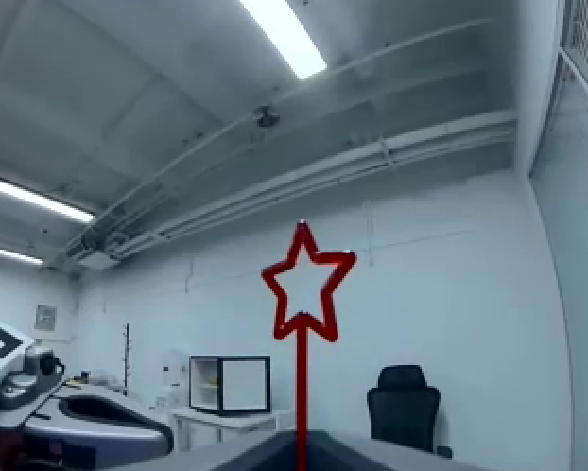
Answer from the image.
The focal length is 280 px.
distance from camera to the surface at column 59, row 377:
20 cm.
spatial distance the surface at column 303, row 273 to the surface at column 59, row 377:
267 cm.
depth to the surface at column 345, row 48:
242 cm.
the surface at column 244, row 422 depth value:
180 cm.
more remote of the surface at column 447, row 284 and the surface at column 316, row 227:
The surface at column 316, row 227.
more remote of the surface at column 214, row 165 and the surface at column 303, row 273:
The surface at column 214, row 165.
